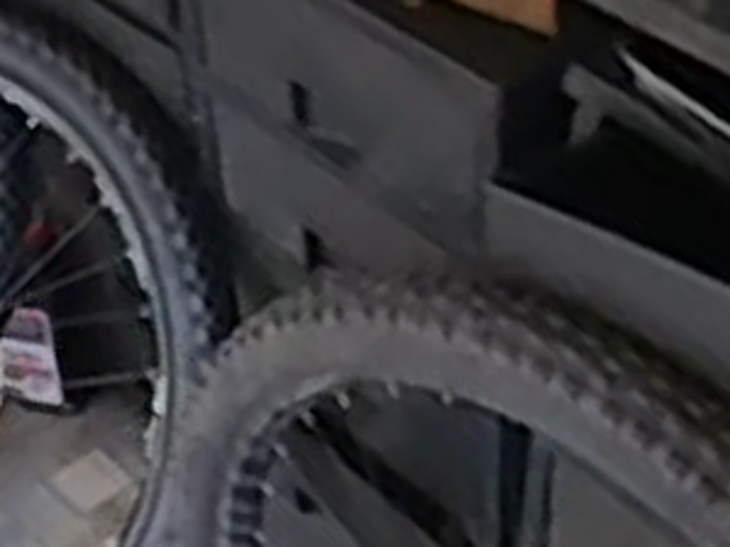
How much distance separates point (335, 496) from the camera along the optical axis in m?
1.577

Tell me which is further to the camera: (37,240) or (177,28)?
(37,240)

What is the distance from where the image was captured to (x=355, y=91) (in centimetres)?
133.6

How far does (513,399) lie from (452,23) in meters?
0.276

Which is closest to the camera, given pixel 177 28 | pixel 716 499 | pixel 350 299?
pixel 716 499

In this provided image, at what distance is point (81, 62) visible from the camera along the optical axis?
1.561m

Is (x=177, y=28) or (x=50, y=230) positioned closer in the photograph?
(x=177, y=28)

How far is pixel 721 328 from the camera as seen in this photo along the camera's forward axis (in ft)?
3.533

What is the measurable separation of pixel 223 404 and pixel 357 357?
0.174 metres

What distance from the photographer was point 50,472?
1989mm

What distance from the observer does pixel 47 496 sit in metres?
1.980

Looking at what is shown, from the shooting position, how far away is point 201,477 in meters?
1.428

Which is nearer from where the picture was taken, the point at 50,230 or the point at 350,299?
the point at 350,299

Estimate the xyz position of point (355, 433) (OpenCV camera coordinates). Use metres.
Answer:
(-0.008, 0.132, 1.530)

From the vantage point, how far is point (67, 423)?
1.994 metres

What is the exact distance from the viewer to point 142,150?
1.571 meters

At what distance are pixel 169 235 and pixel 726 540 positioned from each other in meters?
0.650

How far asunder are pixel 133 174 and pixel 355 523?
35.1 centimetres

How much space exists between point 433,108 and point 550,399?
249mm

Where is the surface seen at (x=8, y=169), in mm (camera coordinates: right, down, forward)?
(-342, -100, 1767)

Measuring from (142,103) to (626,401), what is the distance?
686 millimetres

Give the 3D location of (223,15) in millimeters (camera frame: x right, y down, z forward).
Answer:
(-109, -199, 1432)

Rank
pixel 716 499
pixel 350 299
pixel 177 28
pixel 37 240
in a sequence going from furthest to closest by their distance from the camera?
pixel 37 240
pixel 177 28
pixel 350 299
pixel 716 499
